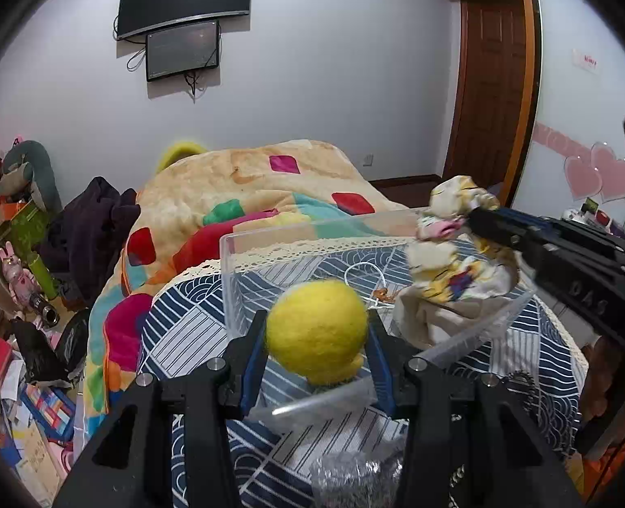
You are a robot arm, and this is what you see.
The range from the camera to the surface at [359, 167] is 179.5 cm.
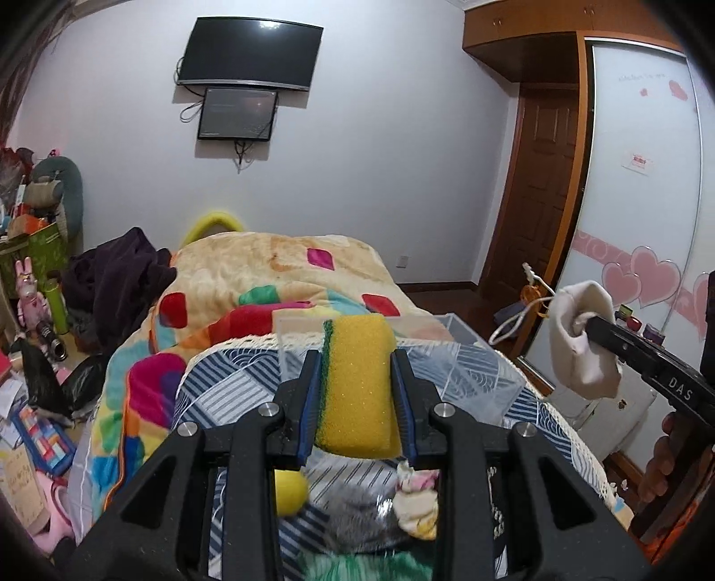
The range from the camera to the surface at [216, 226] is 134.9 cm.
